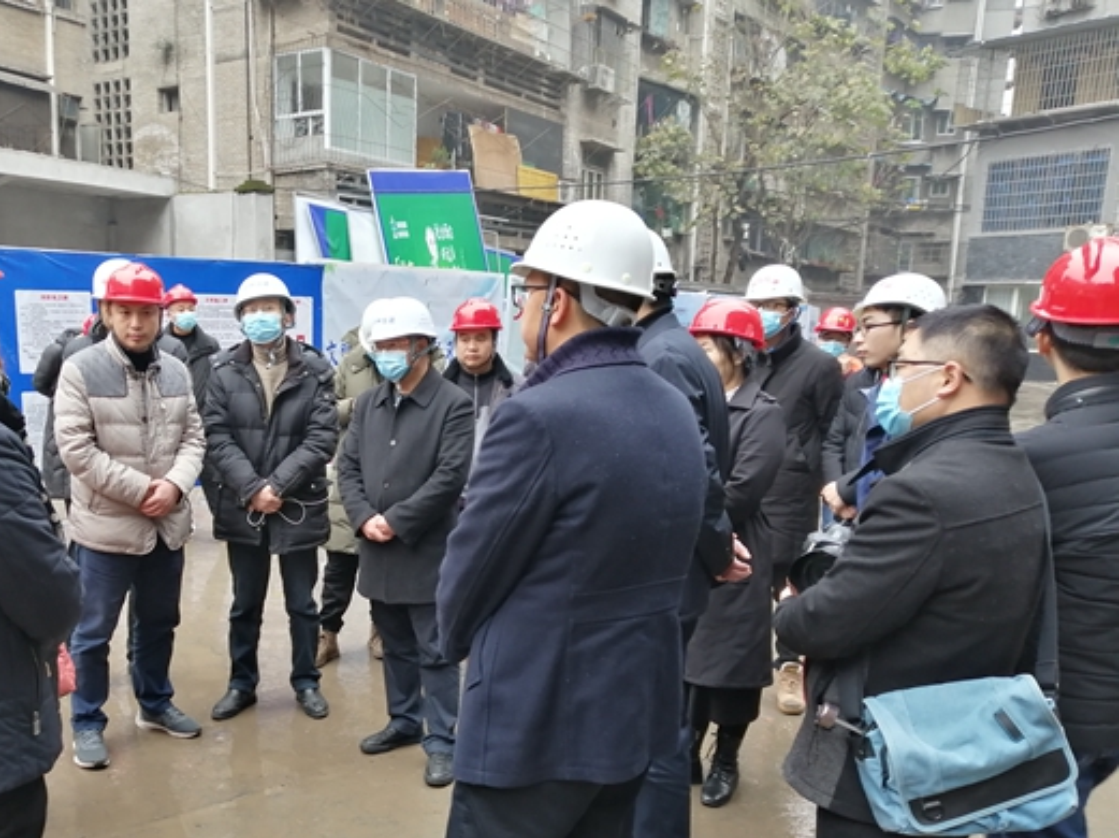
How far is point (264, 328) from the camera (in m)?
4.010
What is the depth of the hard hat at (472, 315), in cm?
430.0
